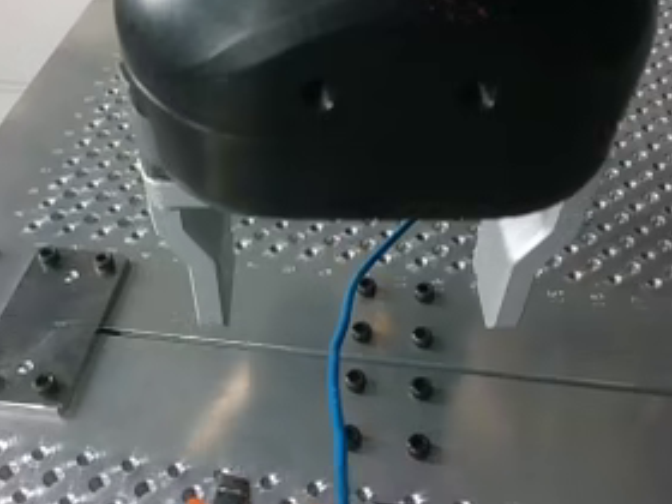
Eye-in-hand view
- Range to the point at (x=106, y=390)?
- 13.1 in
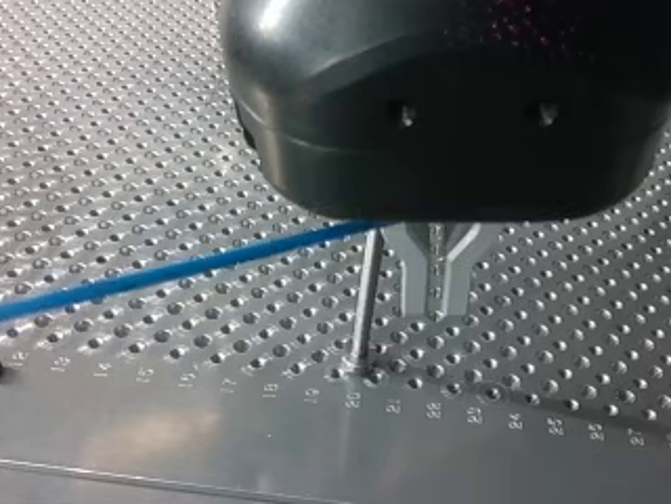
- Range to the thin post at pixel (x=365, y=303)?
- 11.6 in
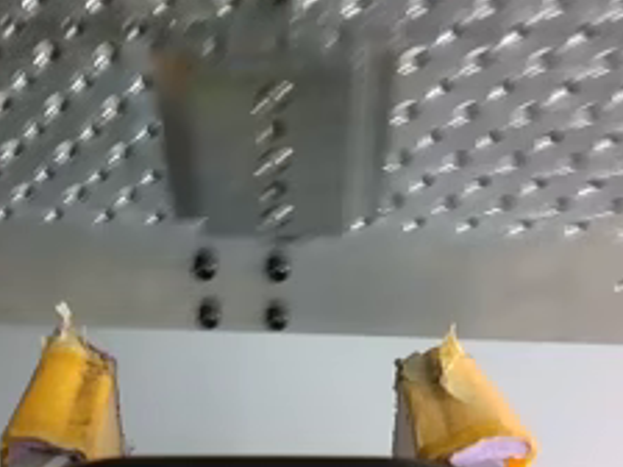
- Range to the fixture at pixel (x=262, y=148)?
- 11.8 in
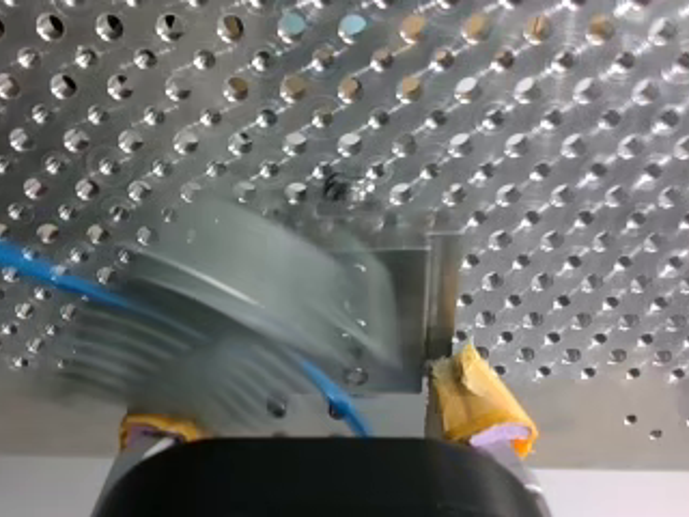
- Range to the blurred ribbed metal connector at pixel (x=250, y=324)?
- 11.2 in
